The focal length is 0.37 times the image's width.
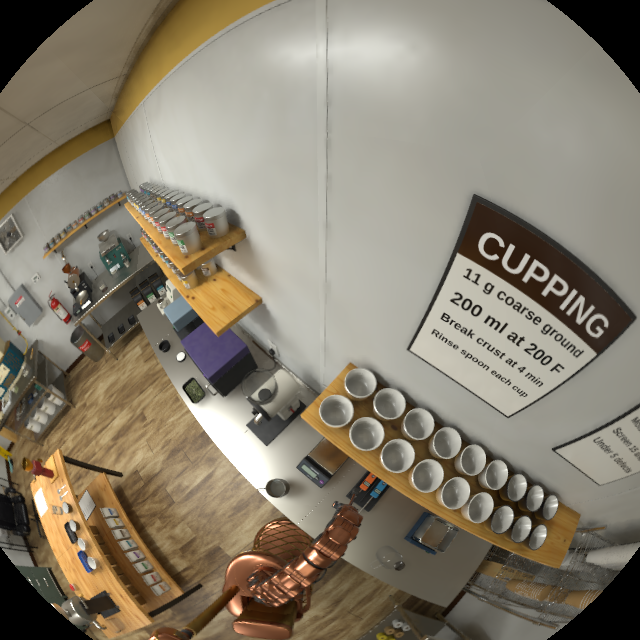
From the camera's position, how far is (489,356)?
35.9cm

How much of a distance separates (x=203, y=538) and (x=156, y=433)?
117.5cm

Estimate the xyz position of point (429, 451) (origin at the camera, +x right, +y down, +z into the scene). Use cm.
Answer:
(32.2, 38.7, 56.9)

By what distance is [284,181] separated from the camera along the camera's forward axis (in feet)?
1.490

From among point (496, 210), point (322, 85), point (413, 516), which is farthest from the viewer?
point (413, 516)

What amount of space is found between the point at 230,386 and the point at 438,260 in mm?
1272

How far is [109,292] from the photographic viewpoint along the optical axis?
6.295 feet

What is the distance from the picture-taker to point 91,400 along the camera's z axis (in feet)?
6.455

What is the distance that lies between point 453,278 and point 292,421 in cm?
113.2

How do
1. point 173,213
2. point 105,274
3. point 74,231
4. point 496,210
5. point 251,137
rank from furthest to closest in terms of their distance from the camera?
point 105,274 → point 74,231 → point 173,213 → point 251,137 → point 496,210

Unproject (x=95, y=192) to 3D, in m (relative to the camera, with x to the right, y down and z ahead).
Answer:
(-2.690, -1.528, 1.604)

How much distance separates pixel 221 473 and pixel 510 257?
237.3 cm

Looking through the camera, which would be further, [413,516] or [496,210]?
[413,516]

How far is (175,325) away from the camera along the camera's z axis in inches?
53.96

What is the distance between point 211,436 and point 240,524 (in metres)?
1.133

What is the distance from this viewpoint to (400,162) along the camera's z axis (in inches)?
10.87

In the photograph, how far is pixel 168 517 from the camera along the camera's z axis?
4.375 feet

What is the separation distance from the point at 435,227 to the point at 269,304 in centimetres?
74.2

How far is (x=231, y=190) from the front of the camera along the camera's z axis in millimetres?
609

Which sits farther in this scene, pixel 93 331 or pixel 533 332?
pixel 93 331

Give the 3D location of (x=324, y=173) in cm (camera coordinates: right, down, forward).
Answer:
(0.8, -26.8, 37.5)

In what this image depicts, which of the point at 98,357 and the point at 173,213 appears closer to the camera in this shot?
the point at 173,213

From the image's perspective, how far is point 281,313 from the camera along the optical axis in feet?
2.994
